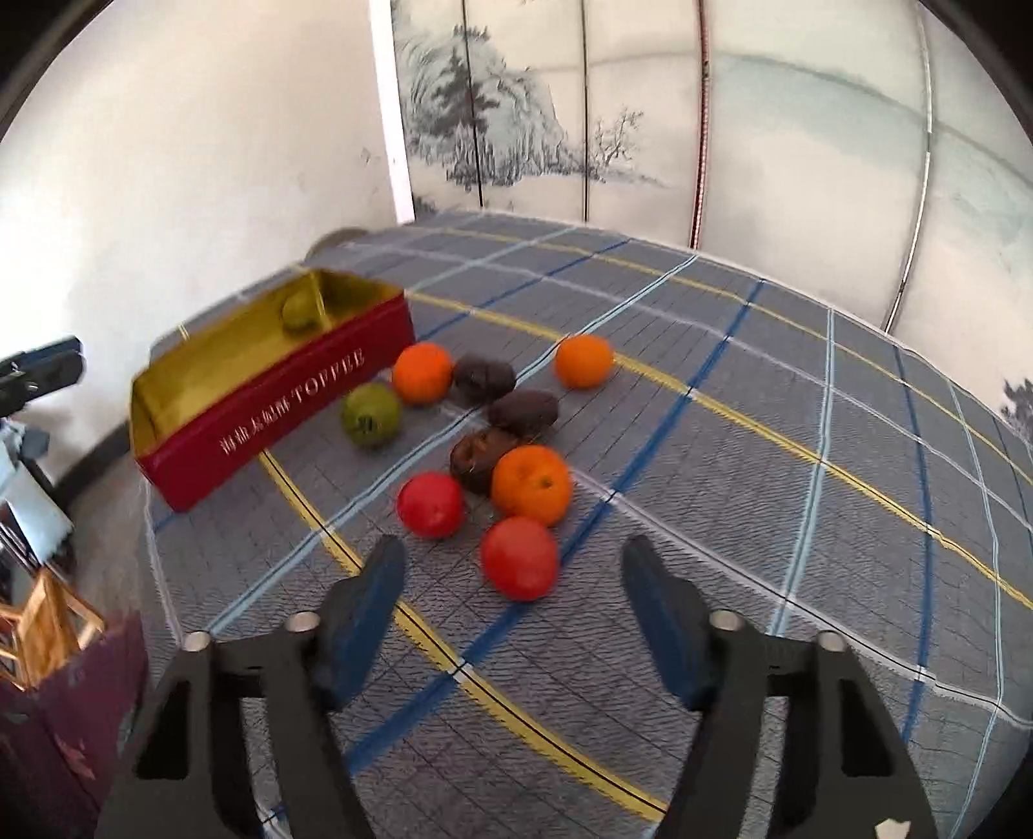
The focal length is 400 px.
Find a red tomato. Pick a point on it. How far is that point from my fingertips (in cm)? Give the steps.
Where the fingertips would meet: pixel (516, 547), depth ≈ 12.9 cm
Red tomato: pixel (518, 548), depth ≈ 14.7 cm
Forward = object depth − fingertip depth = 14.7 − 12.9 = 1.8 cm
Right of the fingertips ≈ 0.1 cm
Down from the fingertips ≈ 0.6 cm
Total distance = √(forward² + right² + down²) = √(1.8² + 0.1² + 0.6²) = 1.9 cm
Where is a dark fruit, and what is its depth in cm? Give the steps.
Location: (525, 415)
Edge pixels: (487, 410), (557, 418)
Span in the image = √((557 − 487)² + (418 − 410)²) = 70 px
True span ≈ 3.8 cm
Distance = focal length × true span / span in the image = 400 × 3.8 / 70 = 21.7 cm
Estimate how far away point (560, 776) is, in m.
0.10
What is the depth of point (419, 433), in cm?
23.6
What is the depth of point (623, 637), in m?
0.14
